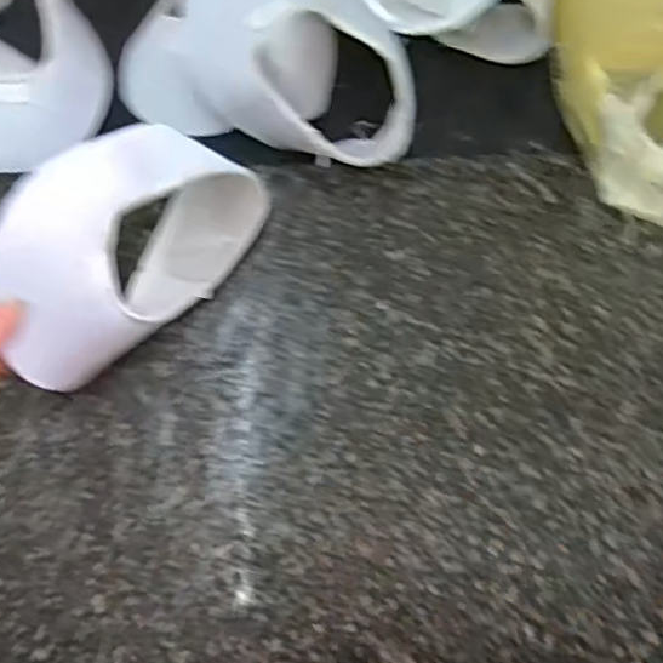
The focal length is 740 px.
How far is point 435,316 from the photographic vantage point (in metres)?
0.449

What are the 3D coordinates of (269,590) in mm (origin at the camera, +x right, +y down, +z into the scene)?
(-33, 135, 398)

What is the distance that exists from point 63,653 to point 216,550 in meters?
0.090

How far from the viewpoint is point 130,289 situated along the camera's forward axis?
0.435 meters

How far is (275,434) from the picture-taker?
1.384ft

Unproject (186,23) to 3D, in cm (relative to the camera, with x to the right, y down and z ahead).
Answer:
(-9.4, -19.9, 45.5)

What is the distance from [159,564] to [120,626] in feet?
0.113

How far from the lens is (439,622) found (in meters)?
0.400

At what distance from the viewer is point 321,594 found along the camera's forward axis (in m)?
0.399

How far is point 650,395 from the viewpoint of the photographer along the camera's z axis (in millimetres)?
445

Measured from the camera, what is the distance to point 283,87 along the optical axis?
456 mm

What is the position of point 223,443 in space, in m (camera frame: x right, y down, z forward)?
(-0.061, 0.062, 0.418)

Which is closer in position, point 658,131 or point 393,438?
point 393,438

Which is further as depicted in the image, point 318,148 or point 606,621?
point 318,148

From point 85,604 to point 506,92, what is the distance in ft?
1.385

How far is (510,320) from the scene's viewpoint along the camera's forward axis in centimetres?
45.2

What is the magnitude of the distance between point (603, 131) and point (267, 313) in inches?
9.41

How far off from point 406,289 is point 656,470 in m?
0.172

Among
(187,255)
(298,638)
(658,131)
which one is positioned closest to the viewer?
(298,638)

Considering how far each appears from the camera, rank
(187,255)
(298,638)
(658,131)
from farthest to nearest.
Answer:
(658,131), (187,255), (298,638)

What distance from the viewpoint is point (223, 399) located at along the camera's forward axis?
0.424 m

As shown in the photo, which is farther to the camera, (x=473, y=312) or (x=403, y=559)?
(x=473, y=312)

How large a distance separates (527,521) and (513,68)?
30.5 centimetres
